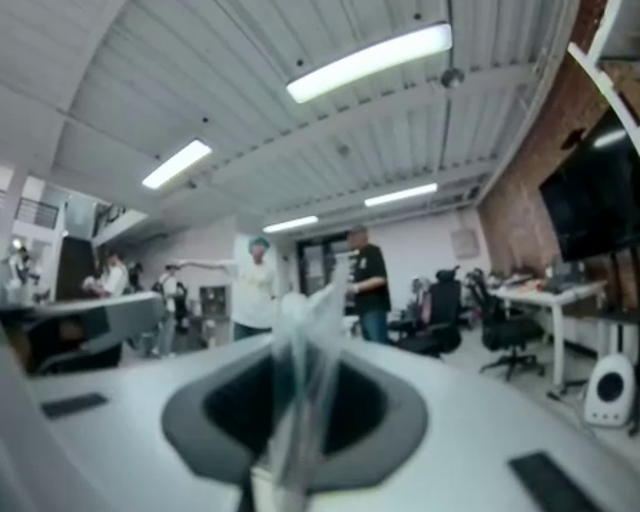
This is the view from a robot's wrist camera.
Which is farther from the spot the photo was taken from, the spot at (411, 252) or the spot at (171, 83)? spot at (411, 252)
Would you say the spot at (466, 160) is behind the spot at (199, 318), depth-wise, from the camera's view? no
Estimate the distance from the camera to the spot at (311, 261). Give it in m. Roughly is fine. 5.7
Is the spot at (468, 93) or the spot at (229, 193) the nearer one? spot at (468, 93)
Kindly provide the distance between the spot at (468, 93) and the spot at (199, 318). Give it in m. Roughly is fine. 5.5
